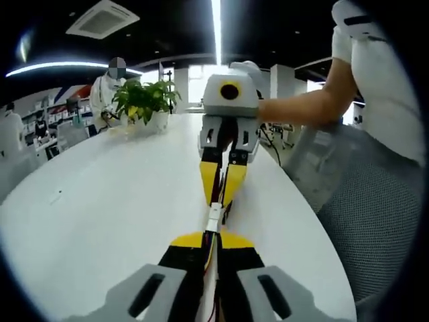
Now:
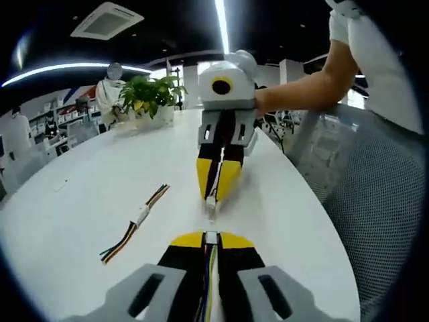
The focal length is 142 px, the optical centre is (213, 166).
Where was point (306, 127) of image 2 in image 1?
[304, 142]
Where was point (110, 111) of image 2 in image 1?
[99, 116]
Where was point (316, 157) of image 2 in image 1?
[312, 171]
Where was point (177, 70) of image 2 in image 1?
[169, 73]
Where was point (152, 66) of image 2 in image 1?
[143, 68]
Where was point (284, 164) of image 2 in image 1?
[282, 177]
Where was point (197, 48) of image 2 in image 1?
[189, 51]
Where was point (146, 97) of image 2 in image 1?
[140, 103]
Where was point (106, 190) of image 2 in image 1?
[107, 205]
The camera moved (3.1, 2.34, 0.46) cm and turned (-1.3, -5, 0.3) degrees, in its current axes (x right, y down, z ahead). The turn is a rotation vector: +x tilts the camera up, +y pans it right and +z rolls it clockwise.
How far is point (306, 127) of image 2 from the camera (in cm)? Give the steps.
Same point in image 1: (304, 142)
Lens distortion: too large to triangulate
Depth: about 28.2 cm
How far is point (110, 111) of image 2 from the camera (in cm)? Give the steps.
Same point in image 1: (99, 116)
Lens distortion: too large to triangulate
Depth: about 109.5 cm
